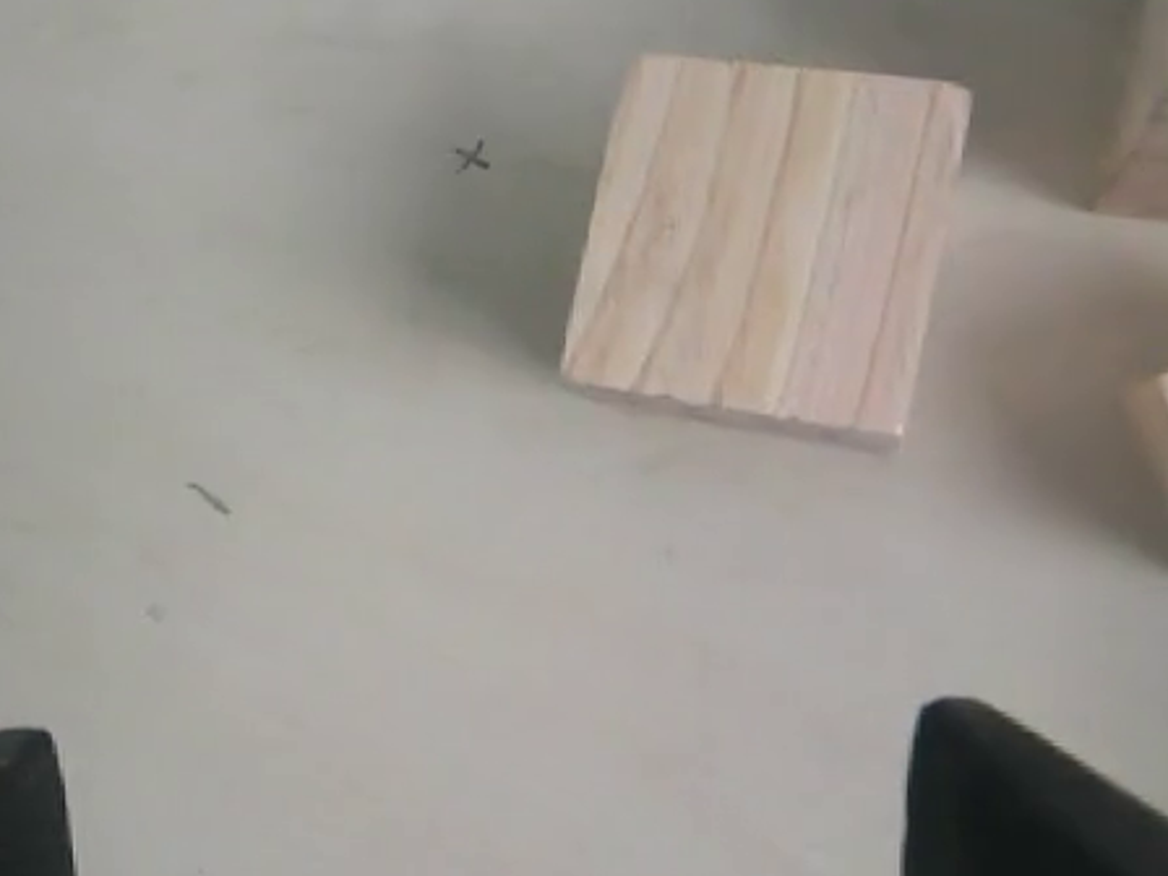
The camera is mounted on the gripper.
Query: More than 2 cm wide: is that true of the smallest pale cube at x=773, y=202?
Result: Yes
